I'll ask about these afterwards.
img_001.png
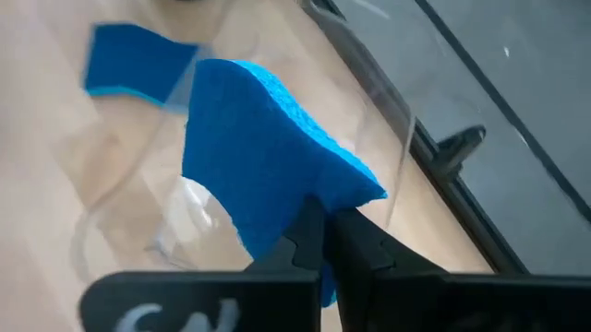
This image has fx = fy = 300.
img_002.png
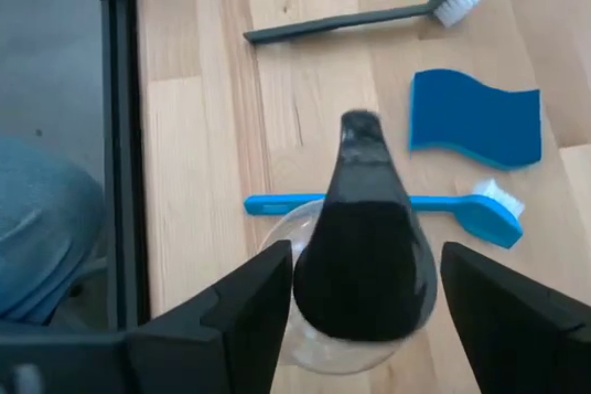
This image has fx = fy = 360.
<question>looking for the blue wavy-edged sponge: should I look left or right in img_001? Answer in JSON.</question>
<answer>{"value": "left"}</answer>
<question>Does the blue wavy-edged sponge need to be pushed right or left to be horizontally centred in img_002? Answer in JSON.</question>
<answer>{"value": "left"}</answer>
